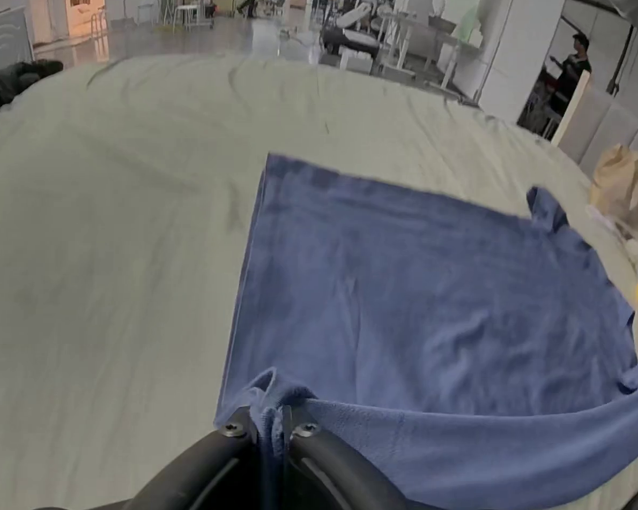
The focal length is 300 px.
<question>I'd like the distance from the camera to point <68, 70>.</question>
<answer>It's roughly 65.3 cm from the lens.</answer>
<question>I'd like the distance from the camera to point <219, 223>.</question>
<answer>It's roughly 29.4 cm from the lens.</answer>
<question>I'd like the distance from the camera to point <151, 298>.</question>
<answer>It's roughly 22.2 cm from the lens.</answer>
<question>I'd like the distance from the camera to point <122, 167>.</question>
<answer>It's roughly 33.0 cm from the lens.</answer>
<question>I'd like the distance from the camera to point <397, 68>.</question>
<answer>It's roughly 341.5 cm from the lens.</answer>
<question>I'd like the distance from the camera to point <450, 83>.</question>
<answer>It's roughly 367.8 cm from the lens.</answer>
